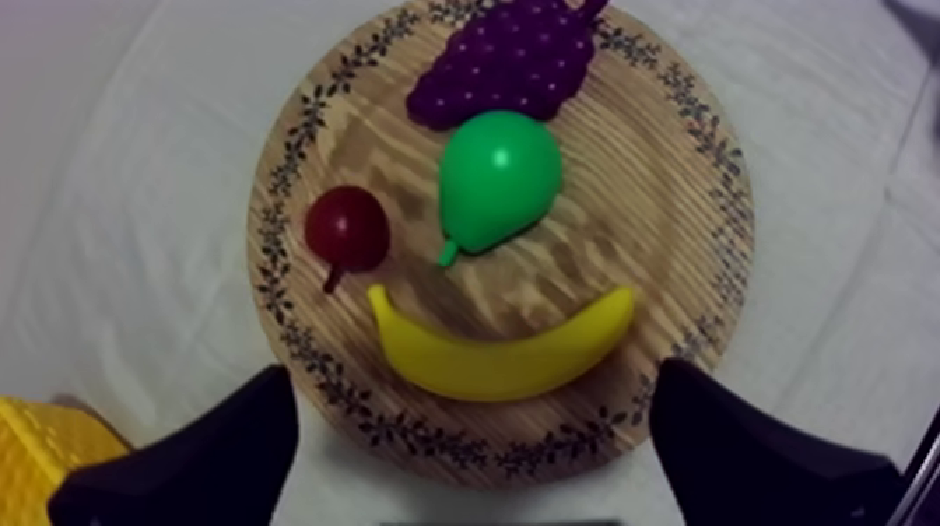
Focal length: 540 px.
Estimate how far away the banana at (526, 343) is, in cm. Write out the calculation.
Real size ≈ 13.6 cm
Edges: (381, 342), (614, 345)
Size in pixels = √((614 - 381)² + (345 - 342)²) = 233 px
Depth = focal length × real size / size in pixels = 540 × 13.6 / 233 = 31.5 cm
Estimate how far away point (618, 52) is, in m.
0.326
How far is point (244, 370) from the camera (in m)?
0.357
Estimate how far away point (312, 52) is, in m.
0.372
